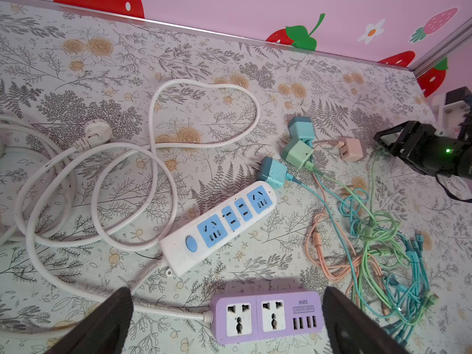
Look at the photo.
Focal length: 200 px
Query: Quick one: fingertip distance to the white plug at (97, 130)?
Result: roughly 28.6 centimeters
